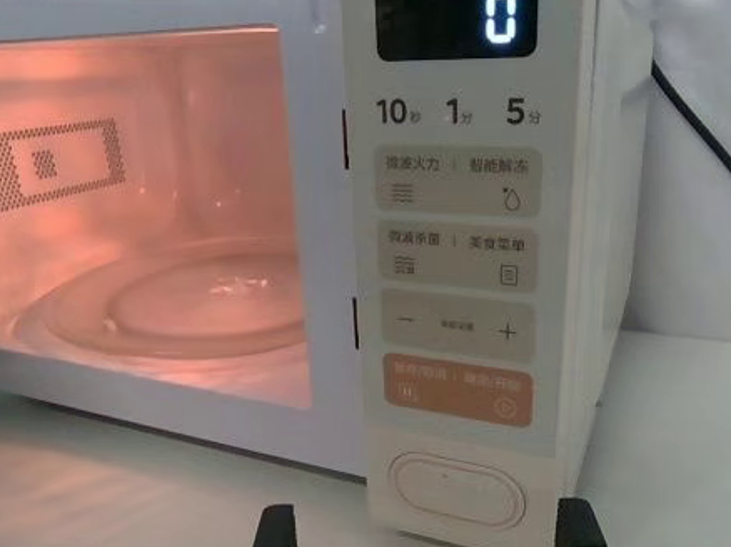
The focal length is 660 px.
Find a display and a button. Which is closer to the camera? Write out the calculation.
Display: at (468, 15), depth: about 20.1 cm
Button: at (471, 492), depth: about 26.3 cm
Comparison: 20.1 < 26.3
Answer: display
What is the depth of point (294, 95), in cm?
23.4
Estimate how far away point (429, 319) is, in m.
0.242
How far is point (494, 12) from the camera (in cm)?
19.8
